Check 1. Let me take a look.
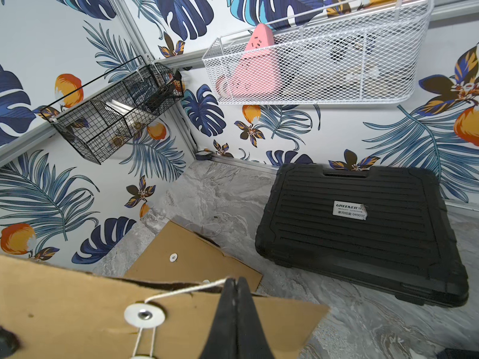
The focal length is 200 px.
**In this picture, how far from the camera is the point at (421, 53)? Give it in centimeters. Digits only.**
36.0

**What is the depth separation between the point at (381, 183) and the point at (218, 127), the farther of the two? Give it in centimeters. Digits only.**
33.1

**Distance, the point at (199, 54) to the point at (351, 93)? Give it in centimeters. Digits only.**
44.1

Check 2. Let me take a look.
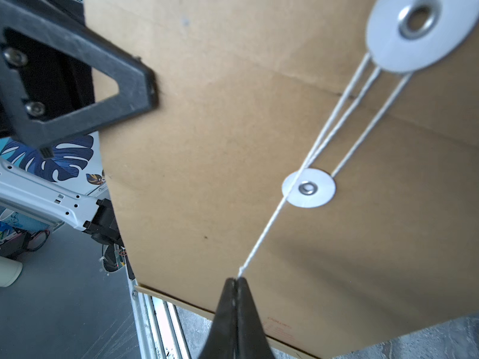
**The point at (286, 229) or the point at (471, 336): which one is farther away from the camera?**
point at (471, 336)

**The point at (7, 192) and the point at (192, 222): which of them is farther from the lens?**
point at (7, 192)

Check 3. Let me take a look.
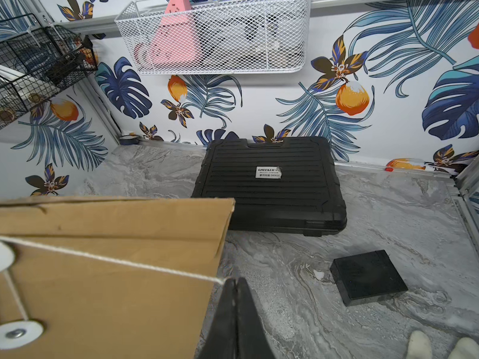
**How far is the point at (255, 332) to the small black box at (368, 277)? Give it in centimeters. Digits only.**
41.3

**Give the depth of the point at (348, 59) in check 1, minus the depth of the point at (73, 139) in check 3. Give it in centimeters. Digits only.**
-41.2

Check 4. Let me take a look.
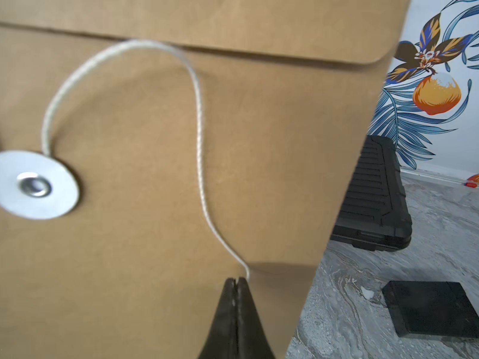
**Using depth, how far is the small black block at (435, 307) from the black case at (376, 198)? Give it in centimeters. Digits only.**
18.3

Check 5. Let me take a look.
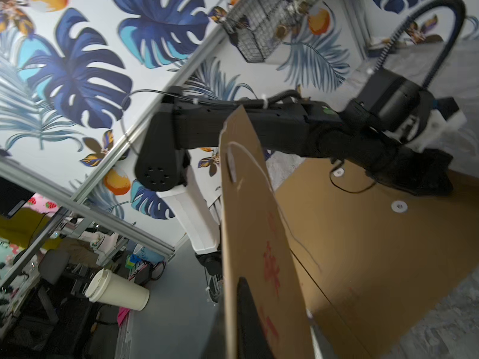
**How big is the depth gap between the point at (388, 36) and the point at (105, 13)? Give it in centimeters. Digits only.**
17.8

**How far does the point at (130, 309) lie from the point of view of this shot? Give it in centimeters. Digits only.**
71.3

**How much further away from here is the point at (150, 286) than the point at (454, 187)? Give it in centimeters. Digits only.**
41.8

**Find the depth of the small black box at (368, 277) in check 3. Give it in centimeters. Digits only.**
38.0

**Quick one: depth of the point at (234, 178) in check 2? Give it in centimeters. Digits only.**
10.4

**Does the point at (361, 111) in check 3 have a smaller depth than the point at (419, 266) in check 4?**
no

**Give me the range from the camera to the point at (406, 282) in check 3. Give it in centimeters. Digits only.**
40.8

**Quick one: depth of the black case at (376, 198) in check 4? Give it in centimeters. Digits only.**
42.1

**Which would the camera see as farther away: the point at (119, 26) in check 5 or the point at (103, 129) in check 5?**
point at (103, 129) in check 5

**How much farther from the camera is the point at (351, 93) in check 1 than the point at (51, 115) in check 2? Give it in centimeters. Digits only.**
22.7

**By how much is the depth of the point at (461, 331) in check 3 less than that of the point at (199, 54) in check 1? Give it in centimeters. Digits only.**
22.8

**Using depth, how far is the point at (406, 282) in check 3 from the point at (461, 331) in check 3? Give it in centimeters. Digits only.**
8.9

